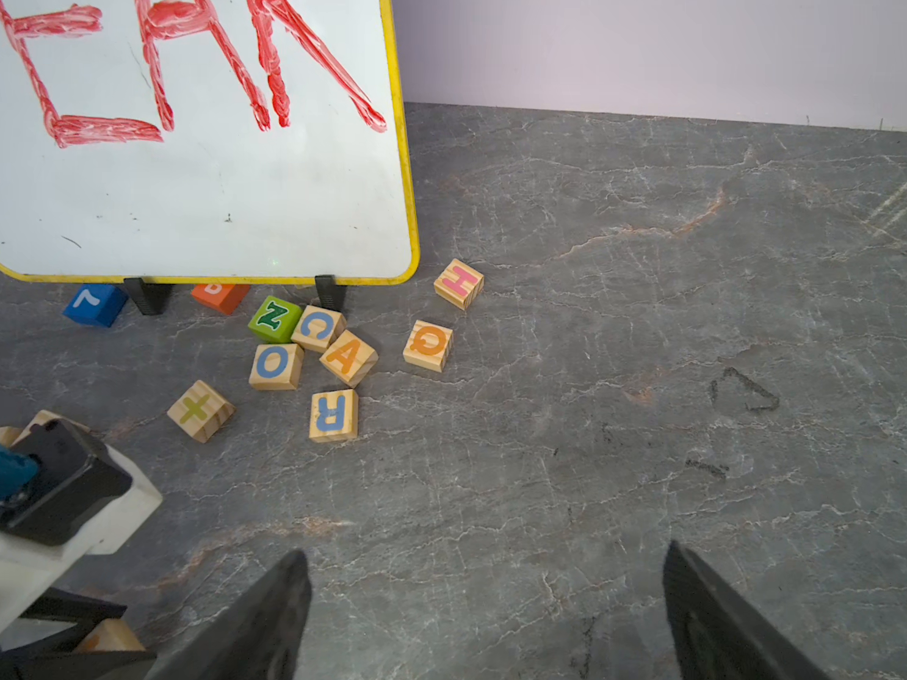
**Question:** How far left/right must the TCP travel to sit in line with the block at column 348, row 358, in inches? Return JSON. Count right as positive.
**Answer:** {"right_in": -4.1}

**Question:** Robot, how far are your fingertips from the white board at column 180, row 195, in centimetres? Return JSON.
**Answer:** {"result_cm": 33.0}

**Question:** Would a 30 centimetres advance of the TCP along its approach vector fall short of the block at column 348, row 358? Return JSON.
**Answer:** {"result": false}

